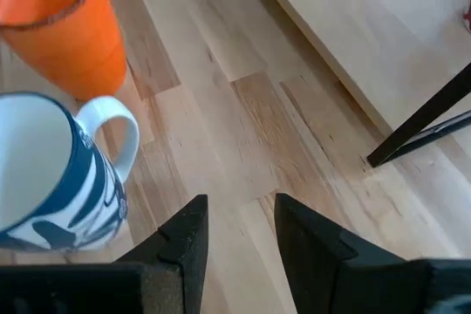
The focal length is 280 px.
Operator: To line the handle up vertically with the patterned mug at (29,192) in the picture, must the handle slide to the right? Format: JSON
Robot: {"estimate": "no"}
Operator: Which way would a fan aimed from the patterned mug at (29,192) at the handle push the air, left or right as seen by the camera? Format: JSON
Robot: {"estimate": "right"}
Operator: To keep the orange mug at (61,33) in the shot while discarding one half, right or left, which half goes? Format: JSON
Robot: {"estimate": "right"}
